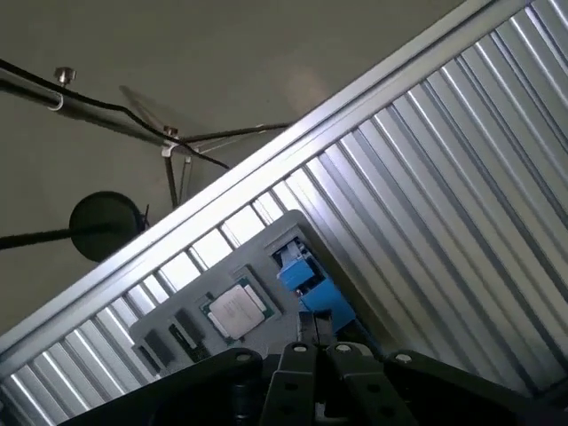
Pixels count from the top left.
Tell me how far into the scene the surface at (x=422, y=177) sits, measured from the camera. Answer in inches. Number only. 13.4
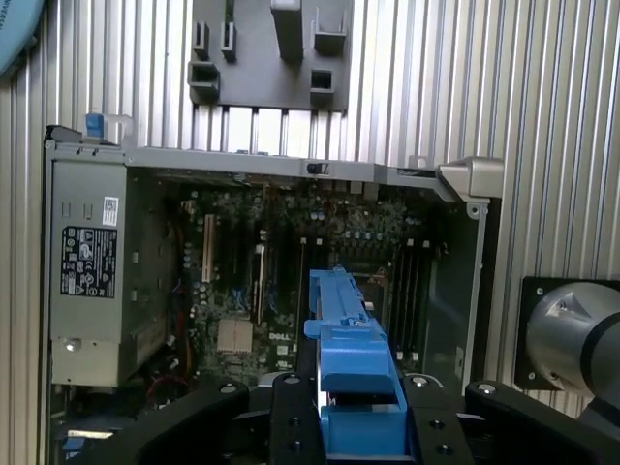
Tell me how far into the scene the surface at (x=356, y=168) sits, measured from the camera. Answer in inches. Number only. 13.5
